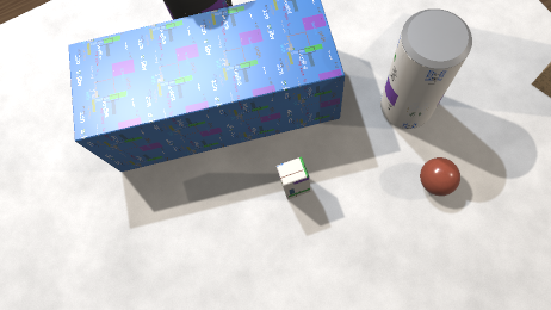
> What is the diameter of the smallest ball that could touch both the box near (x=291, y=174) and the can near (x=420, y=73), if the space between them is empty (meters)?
Roughly 0.10 m.
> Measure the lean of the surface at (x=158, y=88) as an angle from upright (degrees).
Roughly 90 degrees.
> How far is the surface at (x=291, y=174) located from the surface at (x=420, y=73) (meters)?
Roughly 0.13 m.
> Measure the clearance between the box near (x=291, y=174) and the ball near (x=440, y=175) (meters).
Roughly 0.10 m.
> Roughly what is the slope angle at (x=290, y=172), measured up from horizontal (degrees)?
Roughly 0 degrees.
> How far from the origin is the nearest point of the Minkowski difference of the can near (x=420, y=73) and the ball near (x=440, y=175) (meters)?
Roughly 0.04 m.
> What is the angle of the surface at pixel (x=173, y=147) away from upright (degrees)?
Roughly 0 degrees.
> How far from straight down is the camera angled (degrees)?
Roughly 18 degrees.
